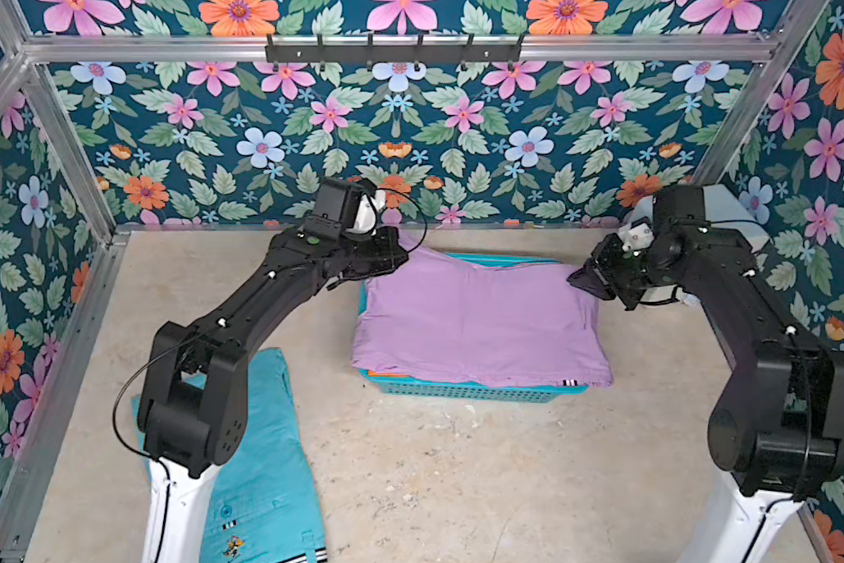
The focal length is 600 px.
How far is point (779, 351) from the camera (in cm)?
52.9
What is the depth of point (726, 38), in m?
0.954
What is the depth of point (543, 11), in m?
0.922
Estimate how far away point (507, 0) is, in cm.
90.9
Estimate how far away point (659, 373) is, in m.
1.011
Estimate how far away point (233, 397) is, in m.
0.563
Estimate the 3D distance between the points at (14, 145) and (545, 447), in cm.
97.3
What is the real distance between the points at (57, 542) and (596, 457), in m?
0.807
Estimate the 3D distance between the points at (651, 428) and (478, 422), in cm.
27.4
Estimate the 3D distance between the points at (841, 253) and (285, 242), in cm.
79.9
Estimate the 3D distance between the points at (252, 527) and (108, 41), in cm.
77.4
